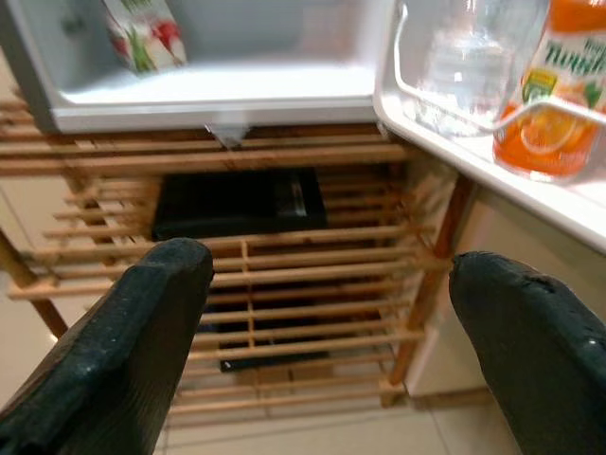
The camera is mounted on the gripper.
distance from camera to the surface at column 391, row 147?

42.0 cm

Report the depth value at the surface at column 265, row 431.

80.9 cm

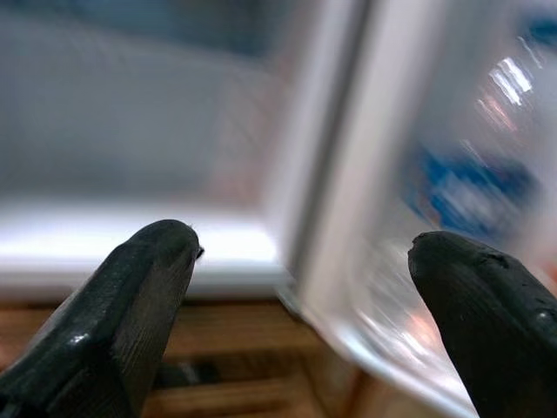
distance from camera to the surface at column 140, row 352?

6.8 cm

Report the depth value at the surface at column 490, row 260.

7.2 cm

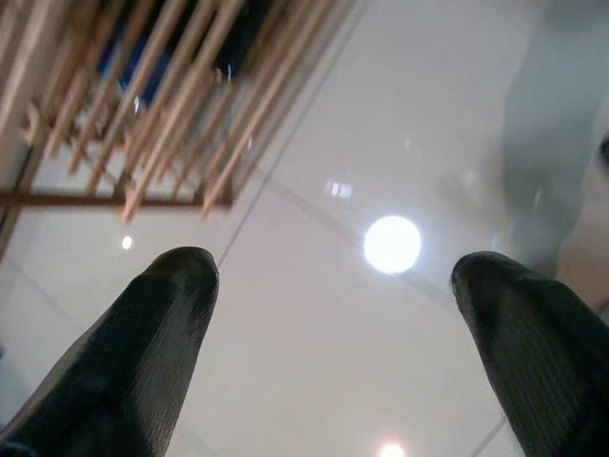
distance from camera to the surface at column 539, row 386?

6.8 cm

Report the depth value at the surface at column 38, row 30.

28.5 cm

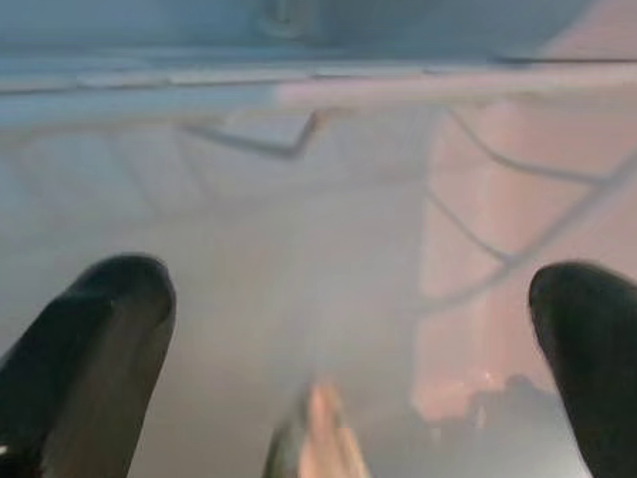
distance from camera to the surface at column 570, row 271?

9.4 cm

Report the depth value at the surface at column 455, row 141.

27.4 cm

